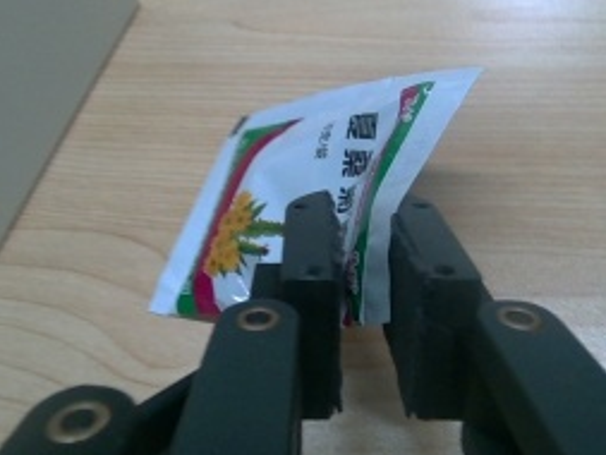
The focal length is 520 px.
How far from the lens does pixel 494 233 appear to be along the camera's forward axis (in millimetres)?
136

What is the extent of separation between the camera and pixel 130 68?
205 mm

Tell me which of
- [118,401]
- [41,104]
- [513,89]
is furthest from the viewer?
[41,104]

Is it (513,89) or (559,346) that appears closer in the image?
(559,346)

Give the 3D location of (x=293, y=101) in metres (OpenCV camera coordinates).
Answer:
(-0.003, -0.036, 0.148)

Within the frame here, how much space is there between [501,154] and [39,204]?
0.15 metres

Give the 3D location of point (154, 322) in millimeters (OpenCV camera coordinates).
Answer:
(-40, 26, 144)

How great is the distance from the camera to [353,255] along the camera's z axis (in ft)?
0.30

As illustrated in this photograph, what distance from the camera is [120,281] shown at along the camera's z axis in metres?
0.15

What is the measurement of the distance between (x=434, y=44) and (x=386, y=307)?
4.60 inches

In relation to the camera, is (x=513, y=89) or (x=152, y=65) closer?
(x=513, y=89)

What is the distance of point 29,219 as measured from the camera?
6.80 inches

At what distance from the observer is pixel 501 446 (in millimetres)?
65

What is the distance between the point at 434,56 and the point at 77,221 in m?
0.13

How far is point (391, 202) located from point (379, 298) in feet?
0.06

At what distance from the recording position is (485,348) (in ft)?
0.21

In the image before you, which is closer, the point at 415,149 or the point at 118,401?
the point at 118,401

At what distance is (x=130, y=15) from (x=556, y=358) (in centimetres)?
21.8

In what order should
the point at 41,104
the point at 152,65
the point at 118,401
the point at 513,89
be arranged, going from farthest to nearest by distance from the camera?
the point at 152,65
the point at 41,104
the point at 513,89
the point at 118,401

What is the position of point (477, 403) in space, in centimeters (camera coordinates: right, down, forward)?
(2.4, 2.4, 7.1)

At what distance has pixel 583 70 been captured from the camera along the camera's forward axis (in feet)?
0.51

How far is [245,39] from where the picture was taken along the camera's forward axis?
19.8 cm

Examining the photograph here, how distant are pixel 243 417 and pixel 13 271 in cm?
13.8
